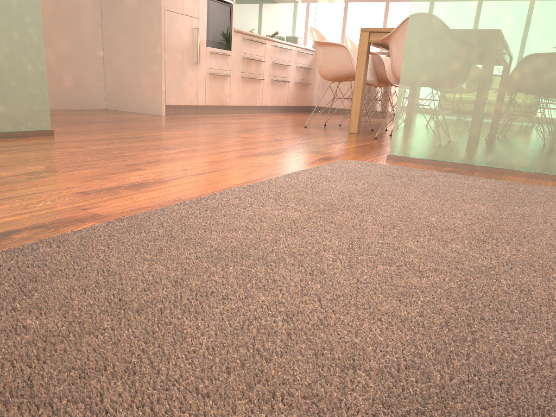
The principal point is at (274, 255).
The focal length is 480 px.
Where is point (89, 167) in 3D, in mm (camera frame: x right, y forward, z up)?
(-667, 1726, 315)

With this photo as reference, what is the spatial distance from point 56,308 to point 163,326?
15 centimetres

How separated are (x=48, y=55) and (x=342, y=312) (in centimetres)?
438

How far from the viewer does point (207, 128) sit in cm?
355

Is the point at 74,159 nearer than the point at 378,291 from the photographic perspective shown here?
No

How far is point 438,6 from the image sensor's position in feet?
7.33

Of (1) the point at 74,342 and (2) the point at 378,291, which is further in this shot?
(2) the point at 378,291

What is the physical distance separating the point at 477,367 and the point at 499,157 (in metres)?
2.00

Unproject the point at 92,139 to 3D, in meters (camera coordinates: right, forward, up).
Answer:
(-0.95, 2.49, 0.60)

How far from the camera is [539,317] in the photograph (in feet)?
2.34

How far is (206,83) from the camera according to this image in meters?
4.97

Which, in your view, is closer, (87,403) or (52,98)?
(87,403)

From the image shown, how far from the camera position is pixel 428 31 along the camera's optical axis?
2.28 metres

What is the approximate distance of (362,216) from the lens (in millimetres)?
1228

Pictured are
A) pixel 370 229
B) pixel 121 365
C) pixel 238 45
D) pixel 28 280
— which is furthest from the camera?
pixel 238 45

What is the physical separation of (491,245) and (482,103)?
1.47 m

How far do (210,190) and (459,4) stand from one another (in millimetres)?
1575

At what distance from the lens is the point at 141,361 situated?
53 cm

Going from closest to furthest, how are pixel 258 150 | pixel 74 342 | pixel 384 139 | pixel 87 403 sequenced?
pixel 87 403, pixel 74 342, pixel 258 150, pixel 384 139

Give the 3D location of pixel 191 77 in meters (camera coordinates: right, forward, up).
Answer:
(-0.82, 4.75, 1.75)

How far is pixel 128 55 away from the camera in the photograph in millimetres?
4487

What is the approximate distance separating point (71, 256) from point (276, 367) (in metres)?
0.47

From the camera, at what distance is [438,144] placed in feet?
7.85
